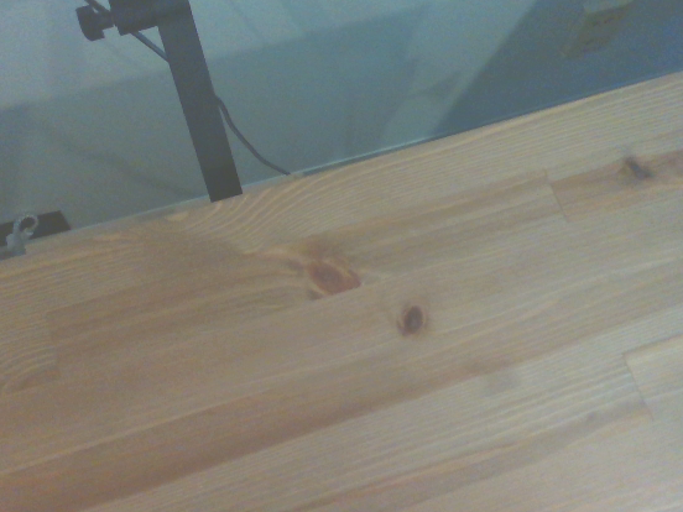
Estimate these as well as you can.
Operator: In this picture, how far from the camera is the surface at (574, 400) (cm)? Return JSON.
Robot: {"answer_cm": 48.2}
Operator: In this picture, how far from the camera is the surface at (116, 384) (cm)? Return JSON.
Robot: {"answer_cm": 46.3}
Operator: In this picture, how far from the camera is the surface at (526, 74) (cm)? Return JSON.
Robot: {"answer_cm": 115.8}
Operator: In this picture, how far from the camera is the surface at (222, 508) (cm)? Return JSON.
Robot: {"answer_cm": 44.5}
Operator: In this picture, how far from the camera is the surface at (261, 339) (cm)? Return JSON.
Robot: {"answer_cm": 47.8}
